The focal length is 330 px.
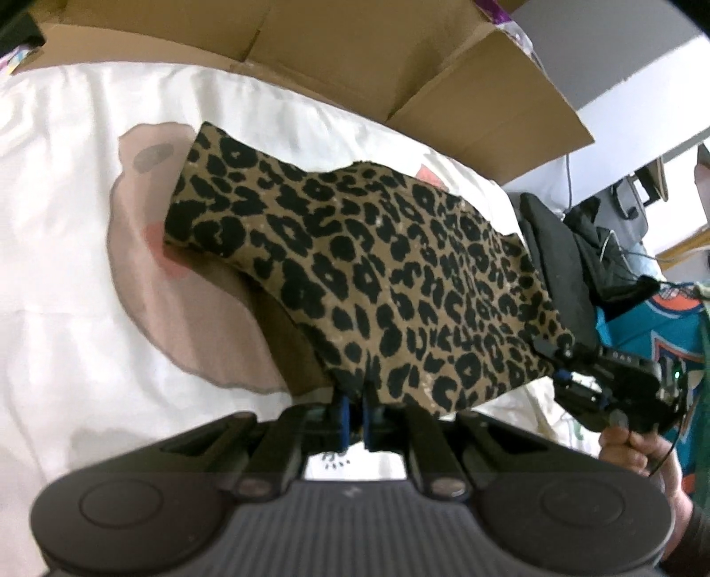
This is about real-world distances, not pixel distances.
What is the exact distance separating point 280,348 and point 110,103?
0.219 meters

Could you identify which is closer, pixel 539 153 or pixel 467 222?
pixel 467 222

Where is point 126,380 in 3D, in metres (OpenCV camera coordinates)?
(-0.109, 0.031, 0.130)

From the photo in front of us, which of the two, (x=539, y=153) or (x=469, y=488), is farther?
(x=539, y=153)

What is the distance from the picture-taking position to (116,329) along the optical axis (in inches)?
5.28

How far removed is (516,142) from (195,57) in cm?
40.4

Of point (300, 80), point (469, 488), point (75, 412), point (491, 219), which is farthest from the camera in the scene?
point (491, 219)

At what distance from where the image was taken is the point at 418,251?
0.230 m

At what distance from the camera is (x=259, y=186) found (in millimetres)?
181

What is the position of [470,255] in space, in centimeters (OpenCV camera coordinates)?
(10.6, -5.5, 28.6)

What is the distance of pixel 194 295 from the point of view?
0.164 m

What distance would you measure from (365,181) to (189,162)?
0.121 m

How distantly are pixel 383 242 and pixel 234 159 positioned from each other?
0.108 m

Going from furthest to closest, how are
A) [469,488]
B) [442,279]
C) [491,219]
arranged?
[491,219] > [442,279] > [469,488]

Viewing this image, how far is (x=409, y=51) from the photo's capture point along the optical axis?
0.281 metres

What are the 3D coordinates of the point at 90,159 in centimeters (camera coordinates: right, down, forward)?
(-16.1, -9.6, 13.8)

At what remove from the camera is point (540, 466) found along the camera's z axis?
0.202 feet

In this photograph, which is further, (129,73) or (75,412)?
(129,73)

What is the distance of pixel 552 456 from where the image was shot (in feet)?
0.211

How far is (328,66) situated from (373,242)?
0.859 ft

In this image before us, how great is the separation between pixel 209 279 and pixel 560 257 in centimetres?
49.5

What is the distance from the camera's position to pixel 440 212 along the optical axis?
0.844ft

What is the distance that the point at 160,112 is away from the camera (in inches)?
6.97
